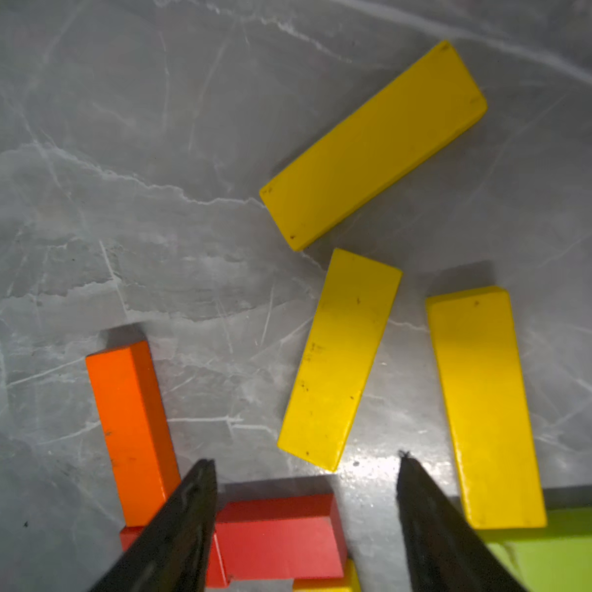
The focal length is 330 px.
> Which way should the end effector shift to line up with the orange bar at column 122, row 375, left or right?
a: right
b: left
b
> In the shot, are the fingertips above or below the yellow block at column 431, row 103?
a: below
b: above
a
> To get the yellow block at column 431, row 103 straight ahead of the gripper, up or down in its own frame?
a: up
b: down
a
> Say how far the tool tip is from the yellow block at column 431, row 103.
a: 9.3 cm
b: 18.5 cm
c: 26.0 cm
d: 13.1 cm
d
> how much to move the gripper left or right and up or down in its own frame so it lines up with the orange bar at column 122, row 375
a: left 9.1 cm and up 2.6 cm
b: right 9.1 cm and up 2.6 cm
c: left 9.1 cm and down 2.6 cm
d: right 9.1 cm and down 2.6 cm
c
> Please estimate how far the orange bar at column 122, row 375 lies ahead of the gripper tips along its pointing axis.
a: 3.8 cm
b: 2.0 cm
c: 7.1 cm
c
